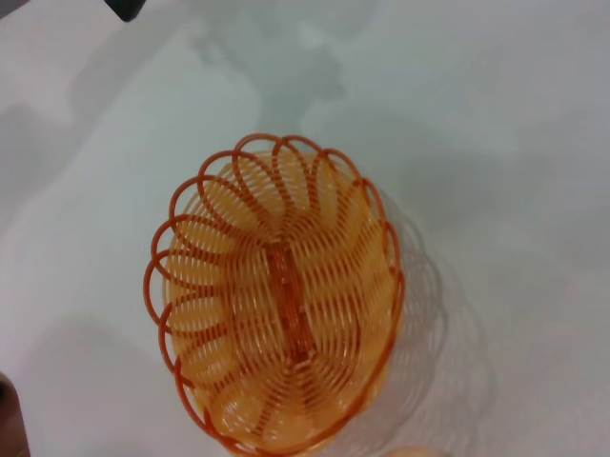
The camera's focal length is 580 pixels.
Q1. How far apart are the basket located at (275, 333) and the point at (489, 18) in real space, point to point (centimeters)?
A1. Approximately 28.9 cm.

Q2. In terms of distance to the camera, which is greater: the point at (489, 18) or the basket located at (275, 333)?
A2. The point at (489, 18) sits farther back.

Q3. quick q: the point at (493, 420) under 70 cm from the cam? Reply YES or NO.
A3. YES

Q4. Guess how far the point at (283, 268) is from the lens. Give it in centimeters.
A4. Roughly 33.7 cm from the viewpoint.

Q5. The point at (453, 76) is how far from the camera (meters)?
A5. 0.416 m.

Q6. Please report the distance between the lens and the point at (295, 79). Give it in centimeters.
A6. It's 46.0 cm away.

